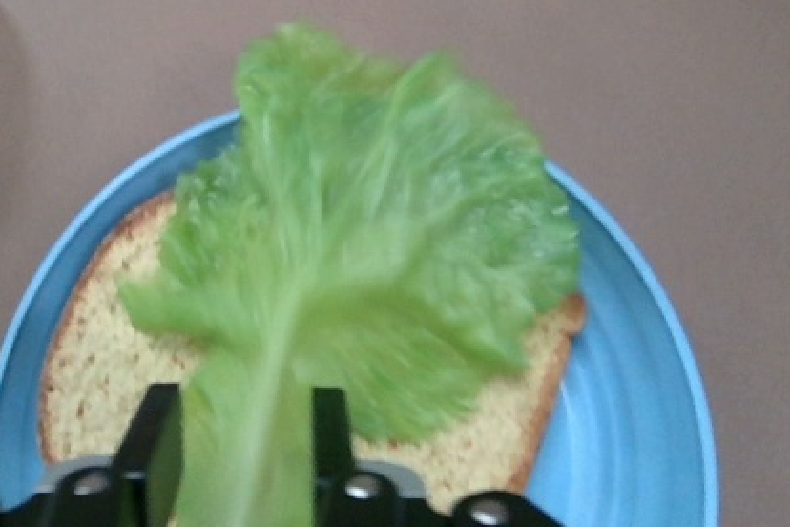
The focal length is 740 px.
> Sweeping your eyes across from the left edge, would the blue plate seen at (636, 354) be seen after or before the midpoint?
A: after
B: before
A: after
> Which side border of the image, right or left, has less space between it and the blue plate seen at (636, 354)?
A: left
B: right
B: right
